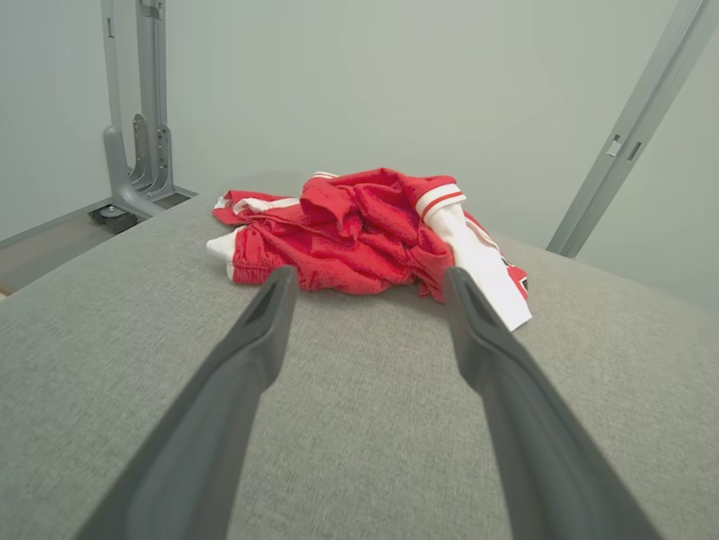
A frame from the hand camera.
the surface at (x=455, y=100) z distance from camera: 0.70 meters
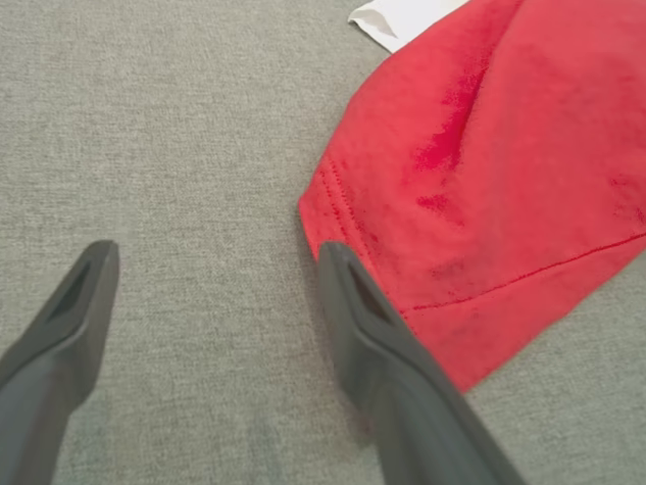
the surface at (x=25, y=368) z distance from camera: 0.06 meters
